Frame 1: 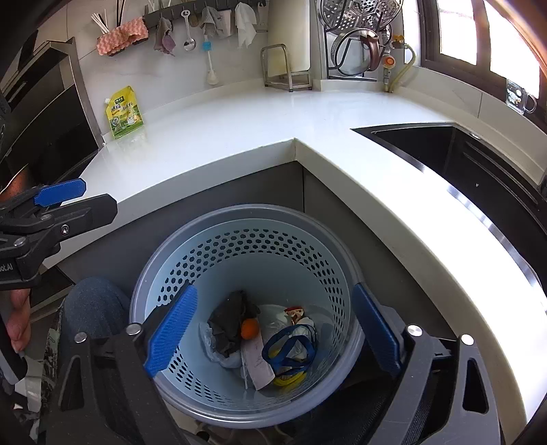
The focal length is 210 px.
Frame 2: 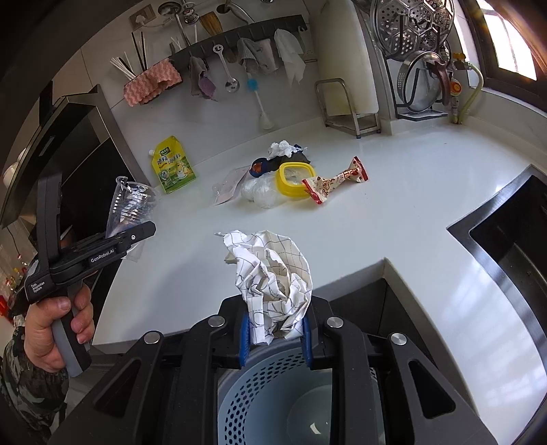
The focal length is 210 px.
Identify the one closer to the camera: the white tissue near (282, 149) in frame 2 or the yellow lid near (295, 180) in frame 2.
The yellow lid
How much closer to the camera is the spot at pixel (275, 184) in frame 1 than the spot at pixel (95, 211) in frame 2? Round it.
27cm
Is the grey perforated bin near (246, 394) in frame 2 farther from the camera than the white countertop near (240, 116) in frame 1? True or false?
False
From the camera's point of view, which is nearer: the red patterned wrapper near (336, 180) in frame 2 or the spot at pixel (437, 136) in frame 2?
The red patterned wrapper near (336, 180) in frame 2
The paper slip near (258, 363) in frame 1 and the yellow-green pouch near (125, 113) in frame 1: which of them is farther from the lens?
The yellow-green pouch
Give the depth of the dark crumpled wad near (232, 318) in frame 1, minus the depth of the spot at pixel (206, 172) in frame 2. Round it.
-31cm
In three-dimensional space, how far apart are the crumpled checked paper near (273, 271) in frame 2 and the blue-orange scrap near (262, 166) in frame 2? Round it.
About 39cm
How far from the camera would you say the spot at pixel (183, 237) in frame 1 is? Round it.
About 27cm
